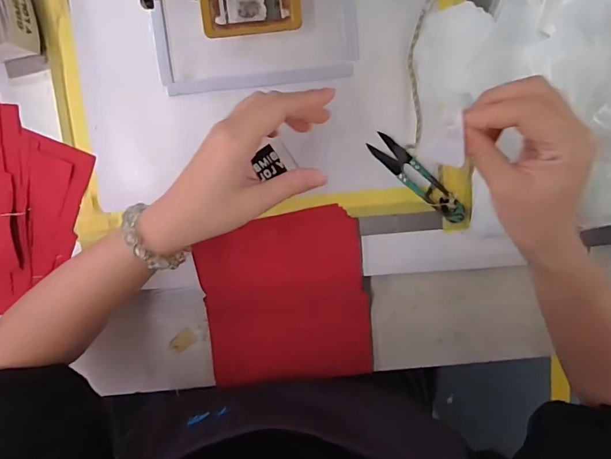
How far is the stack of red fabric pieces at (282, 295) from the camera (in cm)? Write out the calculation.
Endpoints: (271, 216), (298, 376)
Actual span ≈ 15.5 cm
Span in pixels = √((298 - 271)² + (376 - 216)²) = 162 px
Focal length ≈ 420 px
Depth = focal length × actual span / span in pixels = 420 × 15.5 / 162 = 40.2 cm
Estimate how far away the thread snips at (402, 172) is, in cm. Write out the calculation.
Endpoints: (377, 133), (465, 216)
Actual span ≈ 10.7 cm
Span in pixels = √((465 - 377)² + (216 - 133)²) = 121 px
Depth = focal length × actual span / span in pixels = 420 × 10.7 / 121 = 37.1 cm
